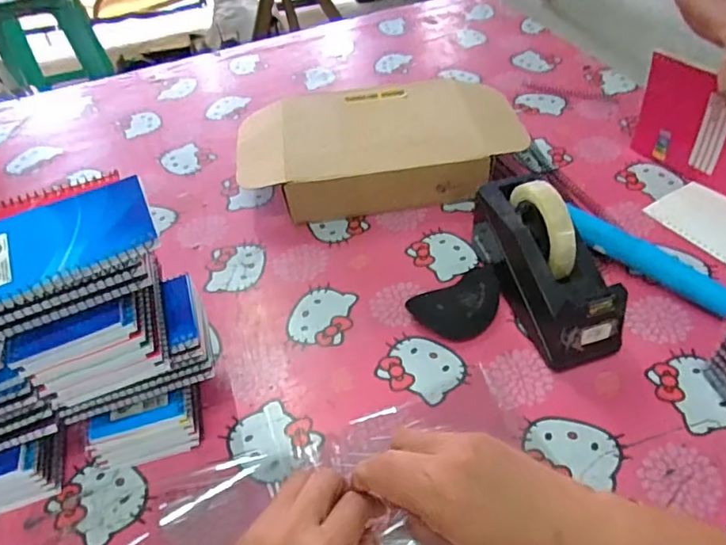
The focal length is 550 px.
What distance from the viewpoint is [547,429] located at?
50.8 cm

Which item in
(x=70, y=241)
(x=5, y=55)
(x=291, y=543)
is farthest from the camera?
(x=5, y=55)

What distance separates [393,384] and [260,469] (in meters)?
0.150

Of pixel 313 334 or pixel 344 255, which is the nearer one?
pixel 313 334

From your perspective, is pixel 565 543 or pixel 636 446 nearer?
pixel 565 543

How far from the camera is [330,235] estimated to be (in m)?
0.718

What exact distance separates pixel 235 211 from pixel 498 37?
2.138 feet

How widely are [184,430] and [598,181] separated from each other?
615 mm

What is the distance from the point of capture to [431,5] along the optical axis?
1.209m

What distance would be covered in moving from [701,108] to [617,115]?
0.628ft

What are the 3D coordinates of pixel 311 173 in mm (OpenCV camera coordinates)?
(-63, -123, 685)

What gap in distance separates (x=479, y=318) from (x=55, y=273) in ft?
1.301

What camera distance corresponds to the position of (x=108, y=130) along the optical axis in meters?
0.946

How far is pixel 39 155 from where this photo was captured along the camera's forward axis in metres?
0.907

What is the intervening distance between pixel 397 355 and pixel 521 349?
5.10 inches

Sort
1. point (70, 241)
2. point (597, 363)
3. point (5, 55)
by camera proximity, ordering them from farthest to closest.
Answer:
point (5, 55) > point (597, 363) > point (70, 241)

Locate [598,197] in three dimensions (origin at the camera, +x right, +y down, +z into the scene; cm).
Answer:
(31.6, -10.0, 72.9)

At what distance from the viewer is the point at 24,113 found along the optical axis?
1.049m

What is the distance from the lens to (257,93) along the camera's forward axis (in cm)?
99.5

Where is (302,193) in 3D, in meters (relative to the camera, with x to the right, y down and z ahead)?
(-0.074, -0.098, 0.686)

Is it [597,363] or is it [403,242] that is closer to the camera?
[597,363]

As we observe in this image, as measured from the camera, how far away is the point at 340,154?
2.339 ft

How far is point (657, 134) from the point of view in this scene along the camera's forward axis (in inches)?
29.54
